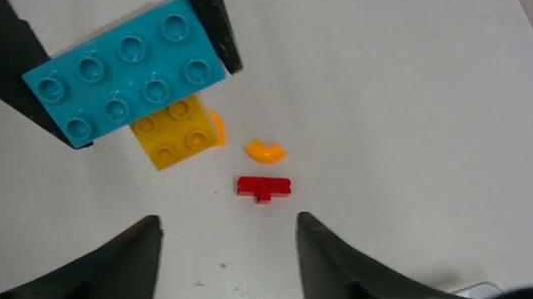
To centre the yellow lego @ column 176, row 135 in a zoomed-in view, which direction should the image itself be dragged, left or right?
right
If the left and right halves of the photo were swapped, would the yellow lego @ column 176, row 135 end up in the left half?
no
